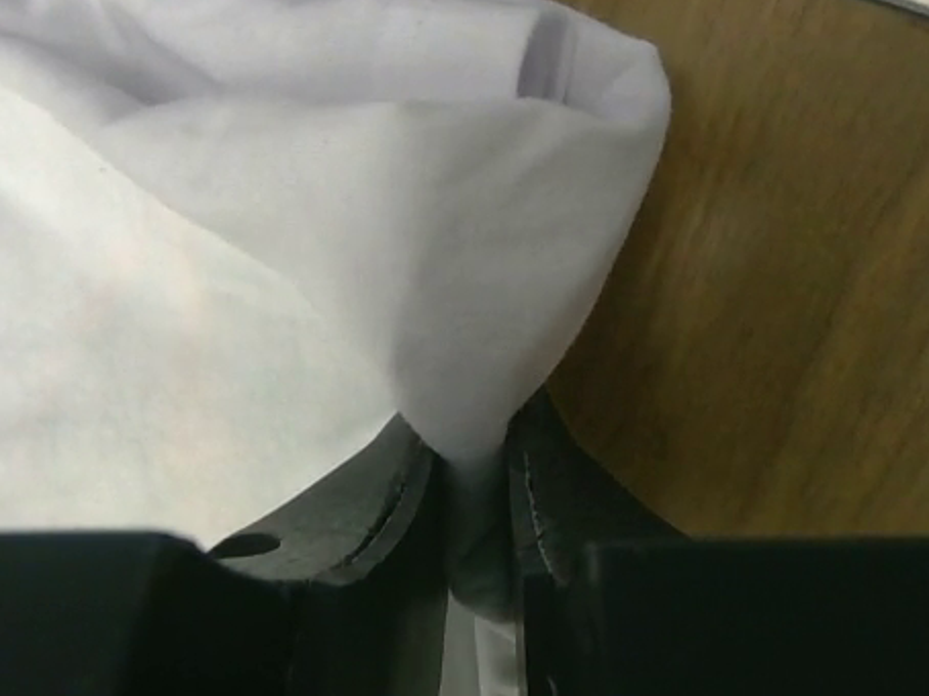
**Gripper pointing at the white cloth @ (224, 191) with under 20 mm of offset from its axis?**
nope

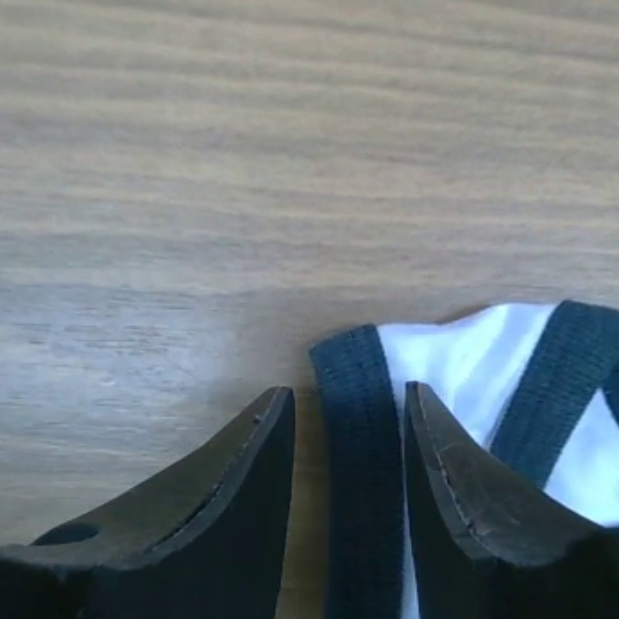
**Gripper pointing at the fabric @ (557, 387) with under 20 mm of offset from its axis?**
nope

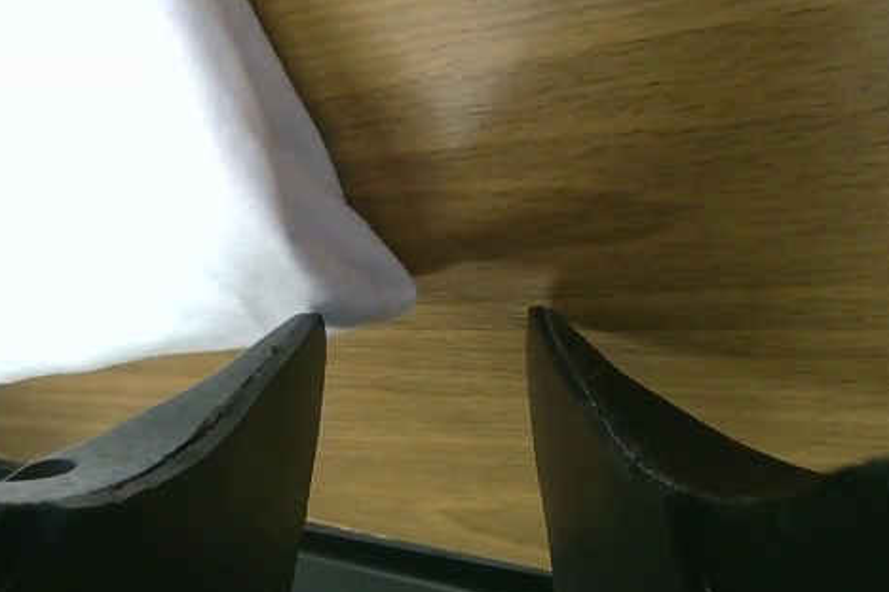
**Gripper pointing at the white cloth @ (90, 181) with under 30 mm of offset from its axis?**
nope

